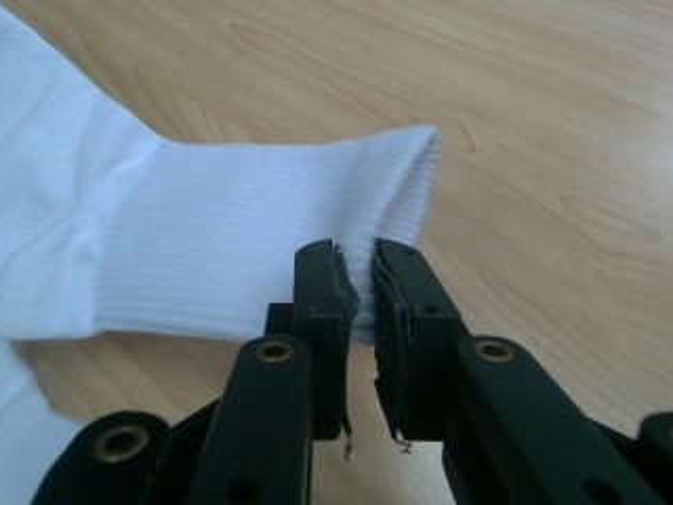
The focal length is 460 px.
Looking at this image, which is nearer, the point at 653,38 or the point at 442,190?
the point at 442,190

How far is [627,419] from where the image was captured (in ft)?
0.462

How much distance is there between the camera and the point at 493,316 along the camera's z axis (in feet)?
0.522

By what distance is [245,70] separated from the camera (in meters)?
0.233

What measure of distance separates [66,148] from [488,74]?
19.1 centimetres

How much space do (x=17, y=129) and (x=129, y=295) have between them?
116 millimetres

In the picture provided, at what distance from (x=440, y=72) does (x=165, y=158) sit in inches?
5.32

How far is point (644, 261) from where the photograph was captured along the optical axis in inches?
6.53

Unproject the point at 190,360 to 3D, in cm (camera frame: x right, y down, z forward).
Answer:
(-5.1, 3.8, 15.7)

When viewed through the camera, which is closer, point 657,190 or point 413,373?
point 413,373

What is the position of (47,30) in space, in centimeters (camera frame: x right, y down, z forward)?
(-17.5, -13.4, 26.6)

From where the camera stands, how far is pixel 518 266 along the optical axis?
0.552 feet

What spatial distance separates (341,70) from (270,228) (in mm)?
124

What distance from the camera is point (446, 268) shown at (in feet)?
0.555

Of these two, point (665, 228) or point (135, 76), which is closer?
point (665, 228)

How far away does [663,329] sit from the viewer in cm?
15.4

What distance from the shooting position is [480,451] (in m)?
0.065
